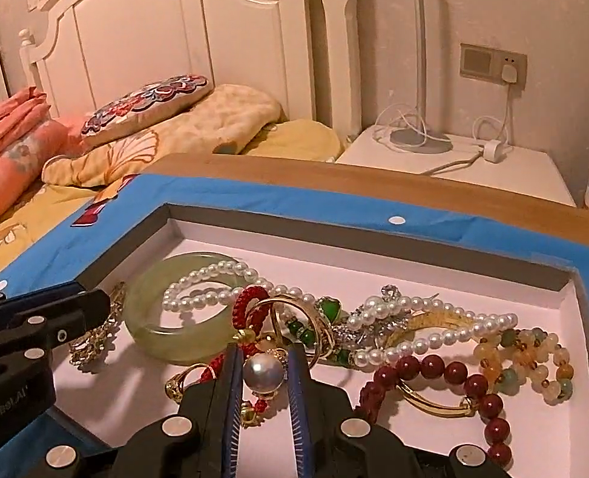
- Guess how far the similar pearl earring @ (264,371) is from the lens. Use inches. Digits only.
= 4.5
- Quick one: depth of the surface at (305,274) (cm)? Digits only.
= 23.6
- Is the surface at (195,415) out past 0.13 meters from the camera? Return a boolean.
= false
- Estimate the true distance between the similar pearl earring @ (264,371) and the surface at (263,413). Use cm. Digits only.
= 5.5
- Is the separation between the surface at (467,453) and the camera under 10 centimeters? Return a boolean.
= true
